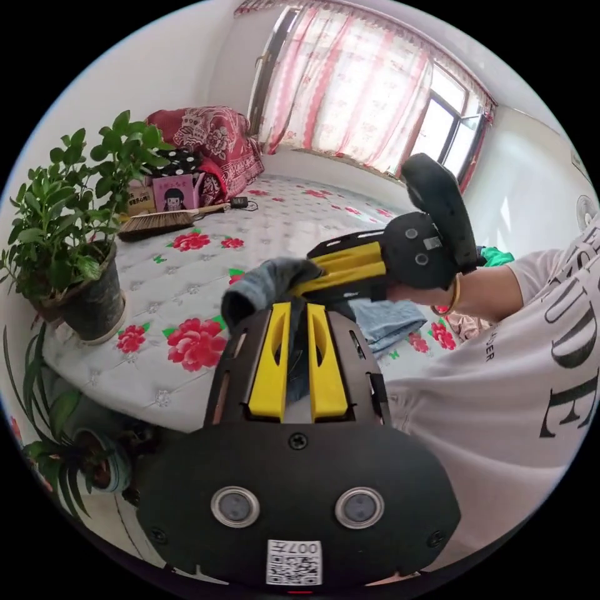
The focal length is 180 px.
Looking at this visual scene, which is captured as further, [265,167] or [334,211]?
[265,167]

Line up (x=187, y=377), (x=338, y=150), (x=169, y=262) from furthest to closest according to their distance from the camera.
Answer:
(x=338, y=150), (x=169, y=262), (x=187, y=377)

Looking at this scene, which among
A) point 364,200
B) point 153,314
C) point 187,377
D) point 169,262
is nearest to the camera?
point 187,377

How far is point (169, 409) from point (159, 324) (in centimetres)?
24.8

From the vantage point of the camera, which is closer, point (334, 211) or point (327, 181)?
point (334, 211)

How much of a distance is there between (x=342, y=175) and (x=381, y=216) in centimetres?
85.9

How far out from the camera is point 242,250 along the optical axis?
72.9cm

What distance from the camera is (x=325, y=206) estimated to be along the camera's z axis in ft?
4.895

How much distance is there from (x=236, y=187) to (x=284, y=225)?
29.70 inches

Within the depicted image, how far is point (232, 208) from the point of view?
3.417ft

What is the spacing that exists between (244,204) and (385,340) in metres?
1.165

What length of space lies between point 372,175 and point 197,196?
7.611 ft

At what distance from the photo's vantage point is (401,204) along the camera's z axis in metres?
2.309

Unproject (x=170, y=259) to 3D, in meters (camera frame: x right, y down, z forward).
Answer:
(-0.547, -0.187, 0.598)

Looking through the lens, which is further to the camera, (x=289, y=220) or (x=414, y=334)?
(x=289, y=220)

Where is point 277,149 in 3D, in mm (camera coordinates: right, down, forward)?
(-315, -1919, 1667)

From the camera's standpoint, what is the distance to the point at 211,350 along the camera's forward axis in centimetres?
41.3

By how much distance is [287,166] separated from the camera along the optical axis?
1.886 metres

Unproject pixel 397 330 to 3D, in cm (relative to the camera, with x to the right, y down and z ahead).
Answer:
(35.3, 9.9, 59.3)

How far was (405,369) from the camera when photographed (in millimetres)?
494

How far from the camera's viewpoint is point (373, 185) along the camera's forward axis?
2117mm

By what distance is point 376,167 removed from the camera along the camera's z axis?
78.41 inches

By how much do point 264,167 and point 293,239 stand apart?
177.0cm
